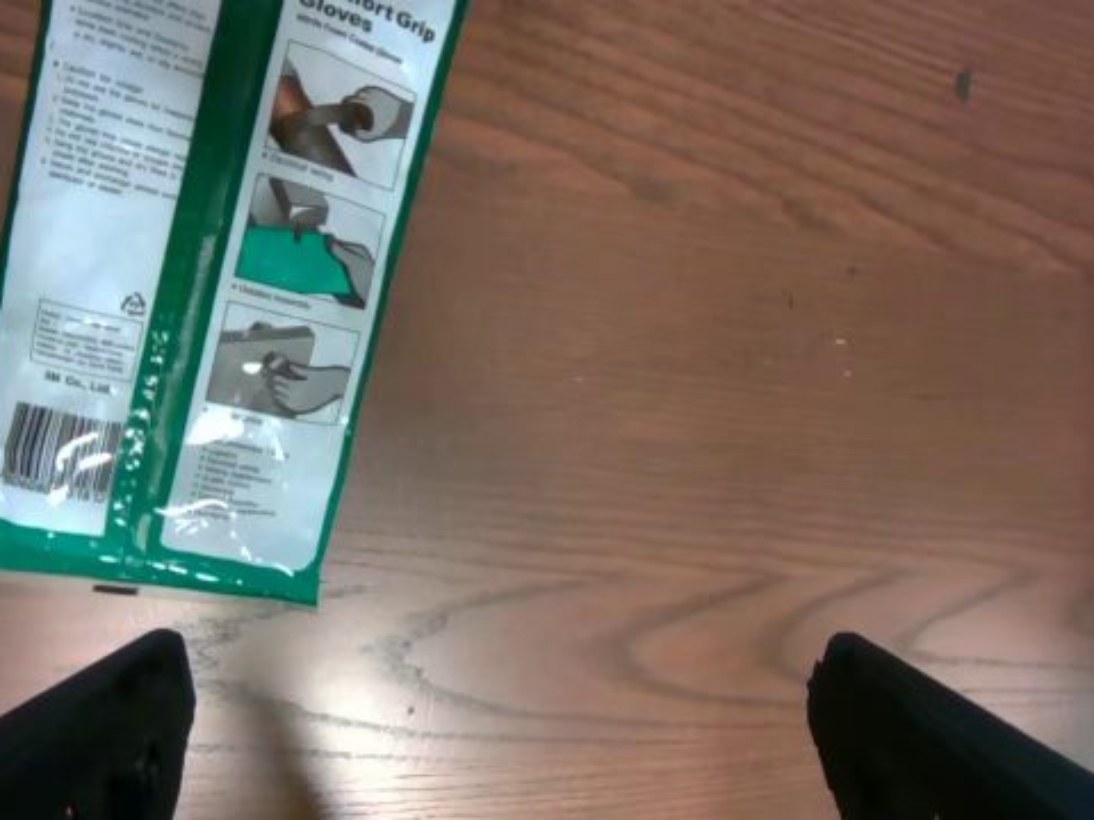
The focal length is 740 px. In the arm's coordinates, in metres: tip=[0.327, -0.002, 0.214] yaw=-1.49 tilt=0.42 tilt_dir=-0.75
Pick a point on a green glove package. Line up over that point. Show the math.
Green glove package: pixel (224, 144)
Going straight down, the gripper lands at: (325, 405)
Error right in the picture ≈ -0.032 m
Error up in the picture ≈ 0.097 m
Picture right, in the arm's axes = (cos(yaw), sin(yaw)) = (cos(-1.49), sin(-1.49)) = (0.081, -0.997)
Picture up, in the arm's axes = (-sin(yaw), cos(yaw)) = (0.997, 0.081)
Move = error right × picture right + error up × picture up = -0.032 × (0.081, -0.997) + 0.097 × (0.997, 0.081) = (0.094, 0.040) m
Goal = tip + move = (0.327, -0.002) + (0.094, 0.040) = (0.421, 0.038) m
Length of the move = √(0.094² + 0.040²) = 0.102 m
Lined up to begin with (within 0.02 m)? 0.102 ≥ 0.02, so no
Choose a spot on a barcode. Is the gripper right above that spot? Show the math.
Barcode: pixel (62, 445)
Going straight down, the gripper lands at: (325, 405)
Error right in the picture ≈ -0.093 m
Error up in the picture ≈ -0.011 m
Picture right, in the arm's axes = (cos(yaw), sin(yaw)) = (cos(-1.49), sin(-1.49)) = (0.081, -0.997)
Picture up, in the arm's axes = (-sin(yaw), cos(yaw)) = (0.997, 0.081)
Move = error right × picture right + error up × picture up = -0.093 × (0.081, -0.997) + (-0.011) × (0.997, 0.081) = (-0.018, 0.092) m
Goal = tip + move = (0.327, -0.002) + (-0.018, 0.092) = (0.309, 0.090) m
Length of the move = √((-0.018)² + 0.092²) = 0.094 m
Lined up (within 0.02 m)? 0.094 ≥ 0.02, so no
